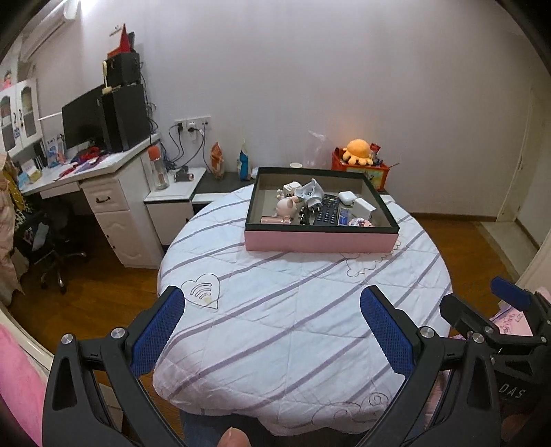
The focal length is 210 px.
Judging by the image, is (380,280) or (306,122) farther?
(306,122)

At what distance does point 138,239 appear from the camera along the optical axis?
3.460 ft

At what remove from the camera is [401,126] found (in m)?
1.150

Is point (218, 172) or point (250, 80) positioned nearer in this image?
point (250, 80)

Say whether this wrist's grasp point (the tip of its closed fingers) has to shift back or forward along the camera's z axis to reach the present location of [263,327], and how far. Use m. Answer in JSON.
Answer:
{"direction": "forward", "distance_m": 0.131}

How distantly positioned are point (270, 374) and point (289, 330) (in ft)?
0.222

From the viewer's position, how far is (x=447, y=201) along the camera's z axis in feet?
4.985

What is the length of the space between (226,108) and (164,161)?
549 mm

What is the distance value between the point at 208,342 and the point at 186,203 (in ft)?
3.173

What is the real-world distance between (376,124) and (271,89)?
715 mm

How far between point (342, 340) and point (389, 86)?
1459 mm

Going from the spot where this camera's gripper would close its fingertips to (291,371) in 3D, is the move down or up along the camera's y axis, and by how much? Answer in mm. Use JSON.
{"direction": "down", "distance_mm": 140}

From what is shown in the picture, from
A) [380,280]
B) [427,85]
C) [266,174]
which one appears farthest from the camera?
[427,85]

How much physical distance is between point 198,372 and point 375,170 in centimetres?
126.9

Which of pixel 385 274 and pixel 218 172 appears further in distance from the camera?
pixel 218 172

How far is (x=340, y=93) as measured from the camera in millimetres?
1056

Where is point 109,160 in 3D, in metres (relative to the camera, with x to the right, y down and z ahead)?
(-0.825, -0.337, 0.819)

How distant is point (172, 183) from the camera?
1.177 m

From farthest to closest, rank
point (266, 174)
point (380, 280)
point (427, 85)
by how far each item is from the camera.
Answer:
point (427, 85)
point (266, 174)
point (380, 280)

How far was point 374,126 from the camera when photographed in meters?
1.170

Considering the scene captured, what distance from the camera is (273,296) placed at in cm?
30.2

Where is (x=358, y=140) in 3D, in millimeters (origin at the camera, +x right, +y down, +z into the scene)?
(519, -507, 1109)

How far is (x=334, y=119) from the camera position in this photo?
1161 mm

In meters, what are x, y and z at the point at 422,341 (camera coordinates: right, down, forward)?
(0.059, 0.045, 0.057)

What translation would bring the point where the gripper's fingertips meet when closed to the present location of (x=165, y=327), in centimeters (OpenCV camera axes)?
(-4.9, 1.3, -4.8)

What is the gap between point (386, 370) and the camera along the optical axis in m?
0.196

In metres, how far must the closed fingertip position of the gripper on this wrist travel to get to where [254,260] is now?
0.231
